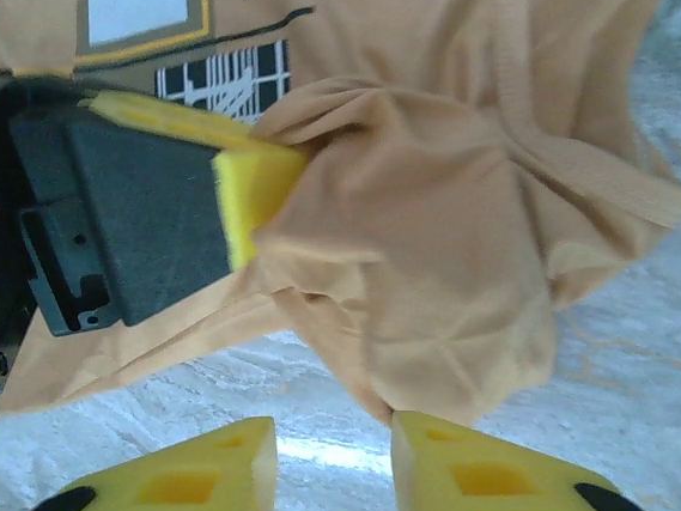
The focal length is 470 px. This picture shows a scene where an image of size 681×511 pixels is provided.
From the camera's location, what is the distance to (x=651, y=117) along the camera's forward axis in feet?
0.559

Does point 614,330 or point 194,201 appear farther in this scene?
point 614,330

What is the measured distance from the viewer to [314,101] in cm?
13.9

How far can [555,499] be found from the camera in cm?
6.0

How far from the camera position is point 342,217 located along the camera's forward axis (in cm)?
12.9

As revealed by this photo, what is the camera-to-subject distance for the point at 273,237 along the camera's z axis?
0.127m

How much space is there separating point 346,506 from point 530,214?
149 millimetres

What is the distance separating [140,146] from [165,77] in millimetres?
144

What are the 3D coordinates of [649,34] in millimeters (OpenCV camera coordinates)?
(111, -80, 170)

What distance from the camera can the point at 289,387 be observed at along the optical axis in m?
0.217

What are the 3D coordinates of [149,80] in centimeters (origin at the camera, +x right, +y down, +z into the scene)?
(-9.8, -8.9, 23.5)

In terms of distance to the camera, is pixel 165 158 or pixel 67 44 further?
pixel 67 44

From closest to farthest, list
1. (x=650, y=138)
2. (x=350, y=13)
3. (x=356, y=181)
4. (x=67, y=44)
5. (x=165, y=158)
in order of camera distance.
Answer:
(x=165, y=158) < (x=356, y=181) < (x=650, y=138) < (x=350, y=13) < (x=67, y=44)

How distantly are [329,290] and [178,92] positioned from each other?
0.149 m

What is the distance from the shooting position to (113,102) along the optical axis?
12.5cm

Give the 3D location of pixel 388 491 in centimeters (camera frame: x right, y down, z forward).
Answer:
(2.1, 10.3, 20.3)

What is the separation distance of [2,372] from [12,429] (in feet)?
0.701

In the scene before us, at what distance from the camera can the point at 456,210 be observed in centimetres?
13.1

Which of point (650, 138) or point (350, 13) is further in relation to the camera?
point (350, 13)

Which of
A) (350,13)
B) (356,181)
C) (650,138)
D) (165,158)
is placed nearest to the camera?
(165,158)

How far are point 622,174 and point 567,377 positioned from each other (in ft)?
0.257

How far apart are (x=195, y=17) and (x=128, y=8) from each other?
0.139 feet

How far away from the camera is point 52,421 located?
0.865ft
